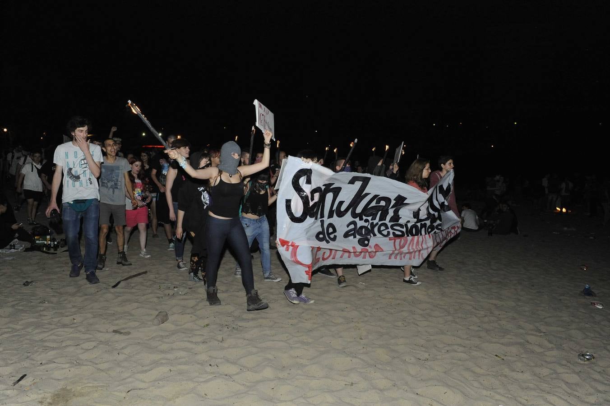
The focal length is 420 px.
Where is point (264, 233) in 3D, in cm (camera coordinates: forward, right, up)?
(614, -59, -44)

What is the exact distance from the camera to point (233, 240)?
498 cm

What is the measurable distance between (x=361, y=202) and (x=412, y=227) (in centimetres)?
96

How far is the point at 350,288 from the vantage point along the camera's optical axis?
250 inches

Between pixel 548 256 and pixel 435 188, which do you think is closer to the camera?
pixel 435 188

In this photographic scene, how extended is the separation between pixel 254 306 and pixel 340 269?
174 cm

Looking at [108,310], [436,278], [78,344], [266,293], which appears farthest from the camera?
[436,278]

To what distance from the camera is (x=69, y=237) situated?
5766mm

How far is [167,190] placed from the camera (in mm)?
6219

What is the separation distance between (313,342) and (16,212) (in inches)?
451

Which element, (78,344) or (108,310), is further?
(108,310)

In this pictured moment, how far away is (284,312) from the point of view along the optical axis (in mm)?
5262

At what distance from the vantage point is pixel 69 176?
5566mm

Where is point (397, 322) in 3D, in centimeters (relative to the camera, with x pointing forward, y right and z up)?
(512, 112, -145)

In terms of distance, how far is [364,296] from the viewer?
19.7ft

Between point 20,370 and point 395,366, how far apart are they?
333 cm

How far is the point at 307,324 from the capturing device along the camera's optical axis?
4930 mm

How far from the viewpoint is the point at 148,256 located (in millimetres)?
7523

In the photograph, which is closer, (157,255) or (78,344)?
(78,344)

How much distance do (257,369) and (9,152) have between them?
22707 millimetres

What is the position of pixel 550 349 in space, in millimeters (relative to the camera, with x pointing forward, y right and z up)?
(4641, 2699, -1609)

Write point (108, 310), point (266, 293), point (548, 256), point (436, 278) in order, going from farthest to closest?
point (548, 256) → point (436, 278) → point (266, 293) → point (108, 310)

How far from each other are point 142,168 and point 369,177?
16.6 feet
